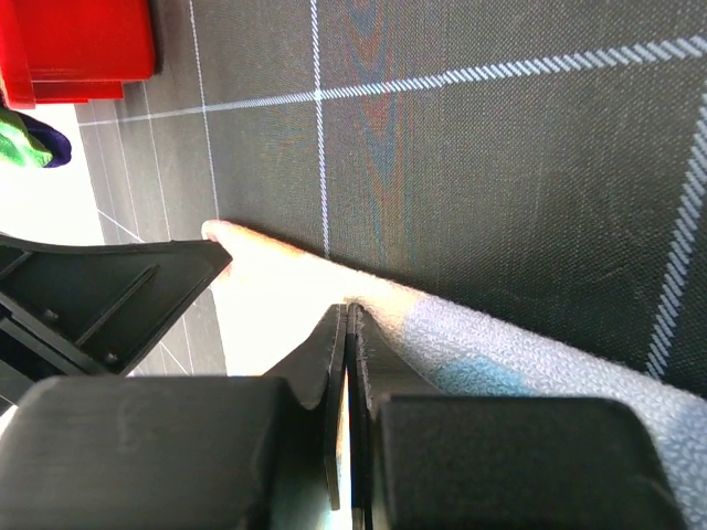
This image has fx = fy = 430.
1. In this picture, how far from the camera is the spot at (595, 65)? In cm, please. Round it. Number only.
8
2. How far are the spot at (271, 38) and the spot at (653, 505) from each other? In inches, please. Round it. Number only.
7
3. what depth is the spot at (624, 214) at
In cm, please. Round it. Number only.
8
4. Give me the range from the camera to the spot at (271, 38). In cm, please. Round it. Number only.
16
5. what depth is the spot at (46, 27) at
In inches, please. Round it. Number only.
8
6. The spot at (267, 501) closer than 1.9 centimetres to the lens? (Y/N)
N
